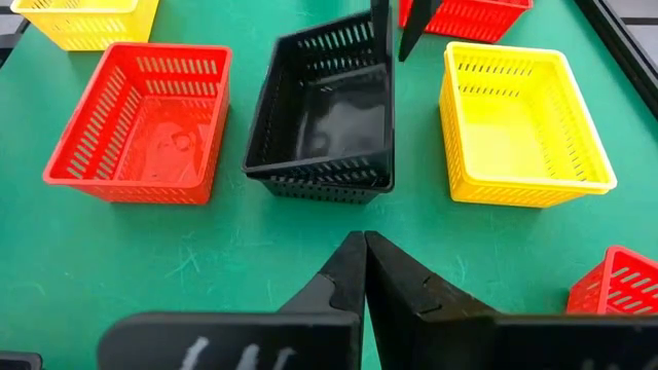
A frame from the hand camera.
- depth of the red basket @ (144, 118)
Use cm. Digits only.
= 32.6
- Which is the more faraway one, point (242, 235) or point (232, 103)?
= point (232, 103)
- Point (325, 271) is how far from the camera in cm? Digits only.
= 7.4
